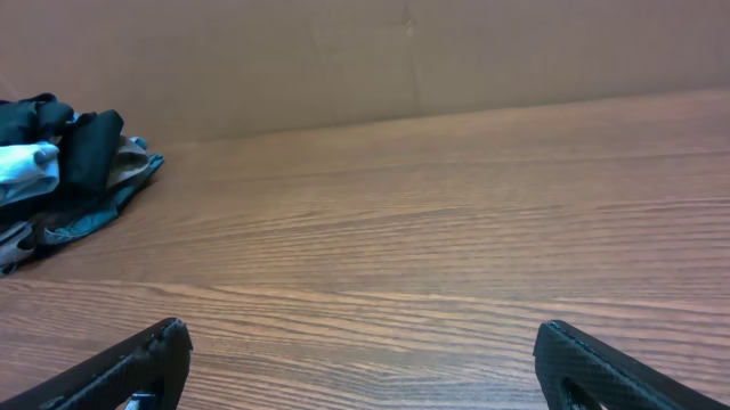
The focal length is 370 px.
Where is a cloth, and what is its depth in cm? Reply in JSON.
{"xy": [29, 161], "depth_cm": 42.1}
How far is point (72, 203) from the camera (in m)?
0.49
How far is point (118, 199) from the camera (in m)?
0.55
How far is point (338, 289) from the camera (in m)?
0.34
